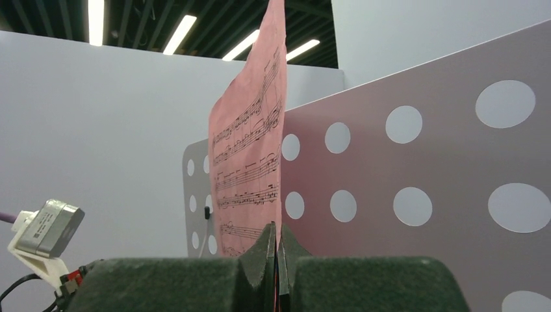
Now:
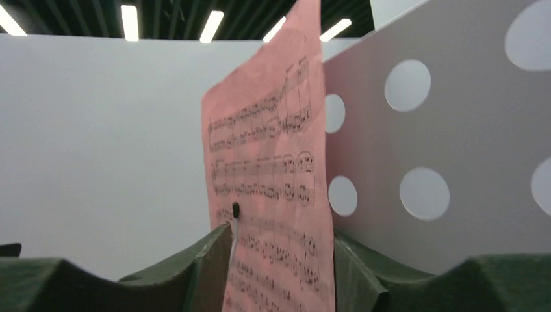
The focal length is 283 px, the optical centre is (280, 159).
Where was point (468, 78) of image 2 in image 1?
[368, 139]
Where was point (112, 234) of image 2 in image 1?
[75, 233]
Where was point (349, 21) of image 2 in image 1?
[317, 41]
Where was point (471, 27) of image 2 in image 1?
[371, 111]
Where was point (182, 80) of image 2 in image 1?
[157, 89]
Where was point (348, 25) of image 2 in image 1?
[317, 44]
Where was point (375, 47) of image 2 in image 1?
[320, 109]
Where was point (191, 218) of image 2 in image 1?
[156, 221]
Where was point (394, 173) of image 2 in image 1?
[327, 191]
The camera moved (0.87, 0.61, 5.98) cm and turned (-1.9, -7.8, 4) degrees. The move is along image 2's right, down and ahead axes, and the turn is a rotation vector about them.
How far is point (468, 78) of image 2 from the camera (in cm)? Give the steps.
Match in image 1: (368, 139)
Lens distortion: small
Without the rotation = (368, 139) rotated by (1.9, 7.8, -4) degrees = (411, 120)
Parallax in x = 411 - 468 = -57 px
Pixels from centre = 411 - 280 = 131 px
Depth = (focal length * move right - pixels from centre * move ahead) / parallax = (283 * 0.87 - 131 * 5.98) / (-57) = (246.21 - 783.38) / (-57) = -537.17 / (-57) = 9.4 cm
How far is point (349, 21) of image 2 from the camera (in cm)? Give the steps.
Match in image 1: (317, 41)
Lens distortion: small
Without the rotation = (317, 41) rotated by (1.9, 7.8, -4) degrees = (349, 23)
Parallax in y = 23 - 21 = 2 px, too small to triangulate
Depth ~ 308.0 cm
